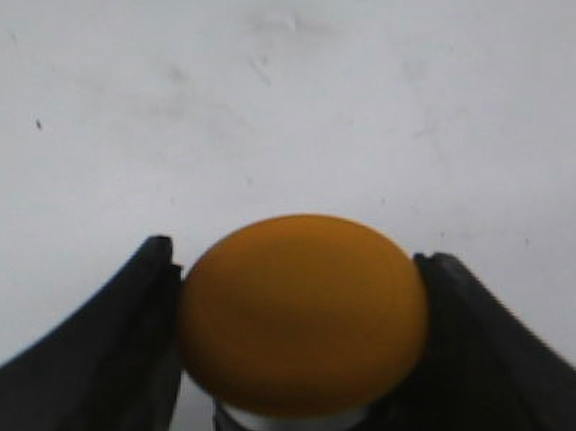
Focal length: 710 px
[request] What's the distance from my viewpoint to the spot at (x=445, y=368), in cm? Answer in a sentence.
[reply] Looking through the camera, the spot at (x=445, y=368) is about 10.4 cm away.
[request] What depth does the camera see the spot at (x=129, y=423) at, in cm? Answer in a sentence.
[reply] The z-distance from the camera to the spot at (x=129, y=423) is 9.0 cm.
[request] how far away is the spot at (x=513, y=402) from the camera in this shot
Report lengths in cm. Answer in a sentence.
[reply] Measured from the camera, the spot at (x=513, y=402) is 8.2 cm away.
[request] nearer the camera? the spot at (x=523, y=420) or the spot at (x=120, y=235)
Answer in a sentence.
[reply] Comparing the spot at (x=523, y=420) and the spot at (x=120, y=235), the smaller distance from the camera belongs to the spot at (x=523, y=420).
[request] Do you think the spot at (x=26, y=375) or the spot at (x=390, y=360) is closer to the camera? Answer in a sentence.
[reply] Measured from the camera, the closer of the spot at (x=26, y=375) and the spot at (x=390, y=360) is the spot at (x=26, y=375).
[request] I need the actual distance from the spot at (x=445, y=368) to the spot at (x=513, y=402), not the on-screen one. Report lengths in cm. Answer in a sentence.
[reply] Taking depth into account, the spot at (x=445, y=368) and the spot at (x=513, y=402) are 2.1 cm apart.
